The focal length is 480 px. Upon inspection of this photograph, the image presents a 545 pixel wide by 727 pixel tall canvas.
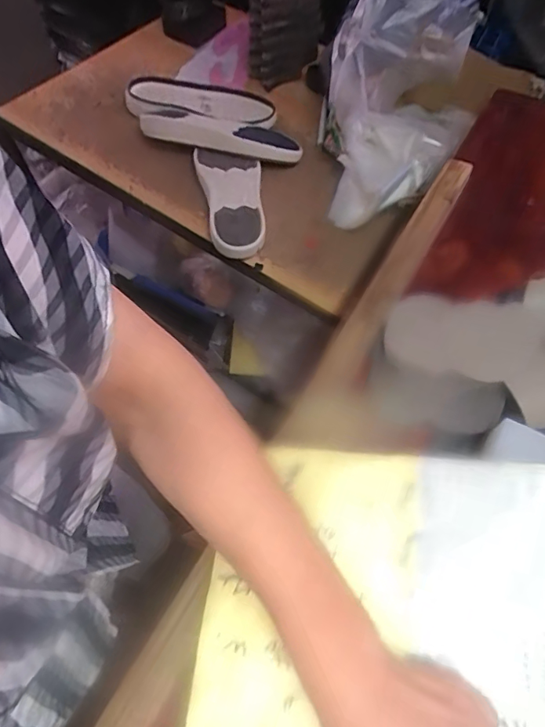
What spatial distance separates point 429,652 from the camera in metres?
0.310

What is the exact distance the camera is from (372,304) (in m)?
0.500

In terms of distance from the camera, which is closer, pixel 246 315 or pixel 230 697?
pixel 230 697

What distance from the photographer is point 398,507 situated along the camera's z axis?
1.112 feet

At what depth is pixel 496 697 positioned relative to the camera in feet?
0.976

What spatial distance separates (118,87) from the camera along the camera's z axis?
1013 mm

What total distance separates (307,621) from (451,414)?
0.258 m

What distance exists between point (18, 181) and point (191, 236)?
57.6 cm

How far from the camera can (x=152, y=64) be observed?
3.457 feet

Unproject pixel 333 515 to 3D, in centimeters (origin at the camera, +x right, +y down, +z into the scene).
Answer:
(4.3, 10.6, 34.0)

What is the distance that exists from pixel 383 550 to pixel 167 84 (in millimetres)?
963

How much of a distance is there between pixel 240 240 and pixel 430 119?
0.451 metres

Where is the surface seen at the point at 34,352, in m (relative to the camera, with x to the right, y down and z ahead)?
(-0.097, -0.004, 0.199)

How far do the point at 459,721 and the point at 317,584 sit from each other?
97mm

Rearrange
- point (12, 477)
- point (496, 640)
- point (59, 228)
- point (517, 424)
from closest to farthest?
point (12, 477) < point (59, 228) < point (496, 640) < point (517, 424)

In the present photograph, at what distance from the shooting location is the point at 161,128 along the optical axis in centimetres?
85.8

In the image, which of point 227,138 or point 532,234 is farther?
point 227,138

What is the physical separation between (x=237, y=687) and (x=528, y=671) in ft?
0.590

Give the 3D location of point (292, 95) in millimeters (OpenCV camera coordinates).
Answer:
(41, -534, 958)

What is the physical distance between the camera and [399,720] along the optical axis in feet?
0.823

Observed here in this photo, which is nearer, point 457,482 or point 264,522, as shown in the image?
point 264,522

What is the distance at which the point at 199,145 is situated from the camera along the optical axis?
84.1 centimetres

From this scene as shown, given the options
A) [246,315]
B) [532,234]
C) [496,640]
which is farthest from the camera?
[246,315]
